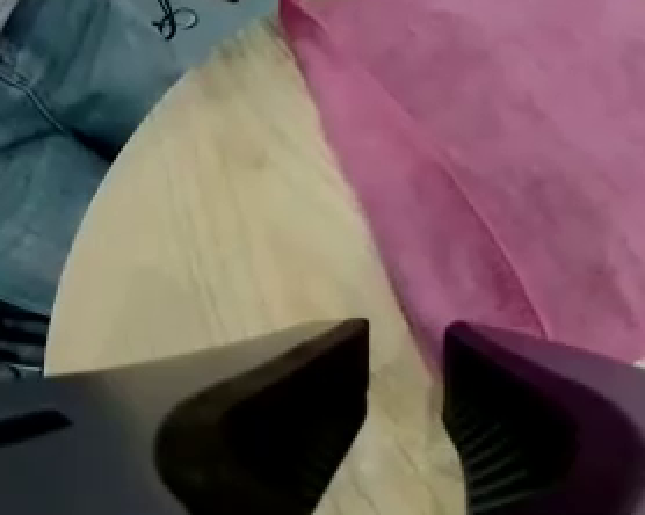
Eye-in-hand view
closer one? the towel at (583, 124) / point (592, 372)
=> point (592, 372)
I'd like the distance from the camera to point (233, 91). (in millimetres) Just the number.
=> 207
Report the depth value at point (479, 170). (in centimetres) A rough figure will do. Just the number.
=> 14
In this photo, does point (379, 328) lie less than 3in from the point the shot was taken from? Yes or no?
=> no
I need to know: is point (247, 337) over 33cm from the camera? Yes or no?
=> no
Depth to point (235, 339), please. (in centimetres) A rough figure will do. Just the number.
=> 15
